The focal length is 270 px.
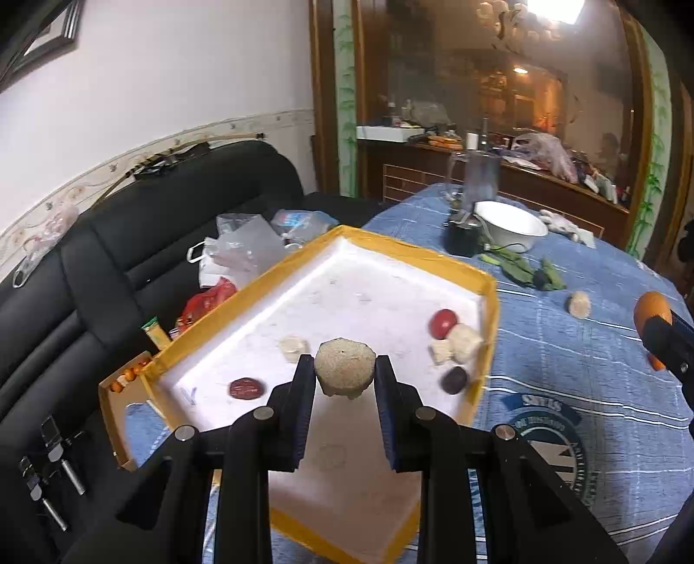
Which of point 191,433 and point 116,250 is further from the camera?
point 116,250

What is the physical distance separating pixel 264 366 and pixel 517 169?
985mm

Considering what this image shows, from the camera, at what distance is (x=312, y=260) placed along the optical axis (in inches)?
13.34

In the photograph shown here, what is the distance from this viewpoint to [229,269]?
60.5cm

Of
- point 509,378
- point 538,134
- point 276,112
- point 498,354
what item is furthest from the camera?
point 276,112

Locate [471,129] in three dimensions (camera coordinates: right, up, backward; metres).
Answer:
(0.550, 0.709, -0.900)

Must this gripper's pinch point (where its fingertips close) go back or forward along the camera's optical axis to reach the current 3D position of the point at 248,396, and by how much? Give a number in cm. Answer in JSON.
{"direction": "forward", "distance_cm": 6.9}

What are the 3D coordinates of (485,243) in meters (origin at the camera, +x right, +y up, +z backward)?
(0.232, 0.082, -0.391)

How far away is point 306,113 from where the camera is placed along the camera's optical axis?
1313 millimetres

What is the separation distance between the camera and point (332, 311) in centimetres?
29.2

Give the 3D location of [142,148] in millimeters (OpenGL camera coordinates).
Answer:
(-773, 556, -688)

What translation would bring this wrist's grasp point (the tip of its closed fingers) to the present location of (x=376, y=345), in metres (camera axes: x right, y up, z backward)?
(0.032, -0.017, -0.128)

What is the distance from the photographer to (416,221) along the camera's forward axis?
48.1 centimetres

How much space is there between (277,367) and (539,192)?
39.33 inches

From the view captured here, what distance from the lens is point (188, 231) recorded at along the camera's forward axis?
777 mm

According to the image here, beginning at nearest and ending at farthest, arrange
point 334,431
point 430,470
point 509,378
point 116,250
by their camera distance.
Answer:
point 430,470
point 334,431
point 509,378
point 116,250

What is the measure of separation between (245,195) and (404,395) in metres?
1.042

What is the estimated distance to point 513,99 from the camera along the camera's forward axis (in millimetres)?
698

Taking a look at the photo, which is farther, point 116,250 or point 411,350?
point 116,250

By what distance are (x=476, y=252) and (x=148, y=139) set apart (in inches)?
45.11

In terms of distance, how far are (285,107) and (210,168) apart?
27.07 inches

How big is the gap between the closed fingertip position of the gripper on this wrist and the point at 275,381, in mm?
118

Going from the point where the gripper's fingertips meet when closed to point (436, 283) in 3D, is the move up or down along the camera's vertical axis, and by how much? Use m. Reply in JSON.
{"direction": "up", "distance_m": 0.048}

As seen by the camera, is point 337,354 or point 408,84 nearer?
point 337,354

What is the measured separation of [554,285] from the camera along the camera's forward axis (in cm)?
32.0

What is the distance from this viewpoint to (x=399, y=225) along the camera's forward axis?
0.466 metres

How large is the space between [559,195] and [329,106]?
1.118 metres
